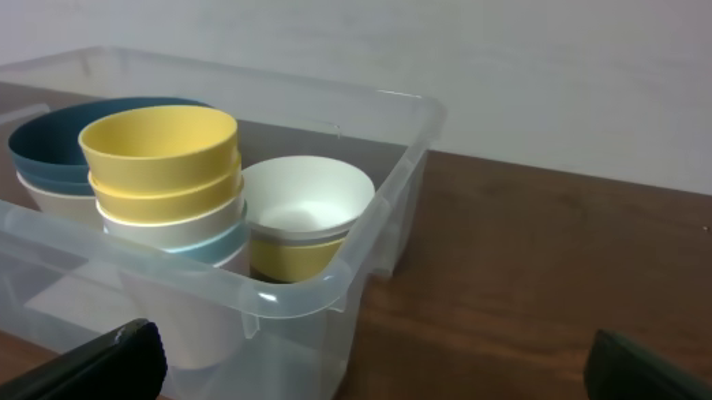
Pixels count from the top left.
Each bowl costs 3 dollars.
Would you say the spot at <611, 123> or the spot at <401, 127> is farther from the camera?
the spot at <611, 123>
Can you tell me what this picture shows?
A clear plastic bin holding stacked yellow, white and blue bowls or cups sits on a dark brown wooden surface in front of a pale wall, with dark gripper fingers at the lower edges.
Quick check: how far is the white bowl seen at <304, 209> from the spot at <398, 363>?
0.155 m
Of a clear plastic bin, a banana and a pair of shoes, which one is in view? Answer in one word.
Bin
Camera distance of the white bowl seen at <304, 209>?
0.390 m
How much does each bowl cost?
Each bowl costs 3 dollars.
